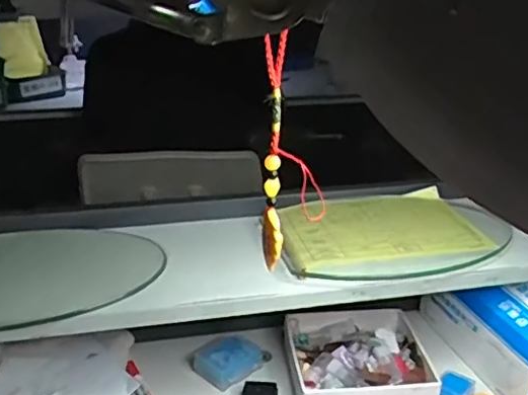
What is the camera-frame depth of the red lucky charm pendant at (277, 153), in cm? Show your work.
Edge pixels: (283, 31), (280, 258)
Physical size across the view ≈ 11.3 cm
Apparent size = √((283 − 280)² + (258 − 31)²) = 227 px
Focal length ≈ 610 px
Depth = focal length × physical size ÷ apparent size = 610 × 11.3 ÷ 227 = 30.4 cm
